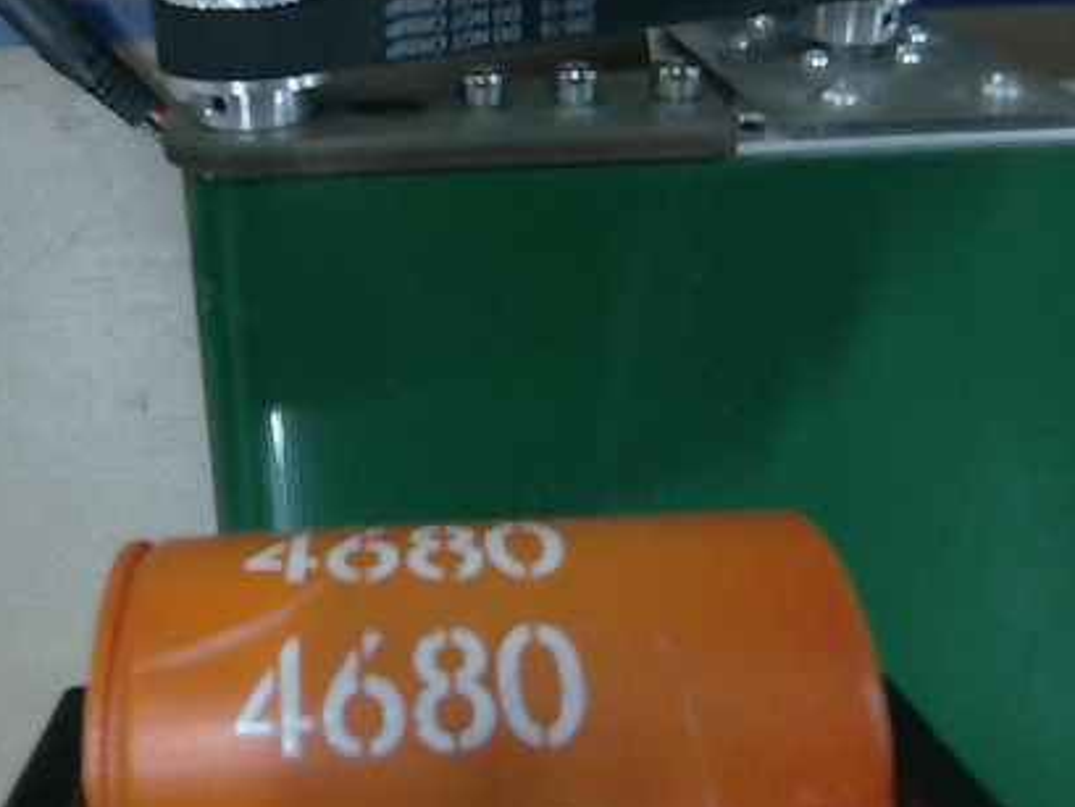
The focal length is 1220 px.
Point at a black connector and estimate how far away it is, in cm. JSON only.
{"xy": [35, 9], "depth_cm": 22.5}
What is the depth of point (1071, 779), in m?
0.234
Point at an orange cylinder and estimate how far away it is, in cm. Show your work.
Pixel: (590, 708)
Opposite edges: (90, 709), (884, 709)
Apparent size = 884 - 90 = 794 px
Actual size ≈ 7.3 cm
Distance = focal length · actual size / apparent size = 1220 · 7.3 / 794 = 11.2 cm
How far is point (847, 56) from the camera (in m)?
0.199
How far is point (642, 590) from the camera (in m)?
0.117
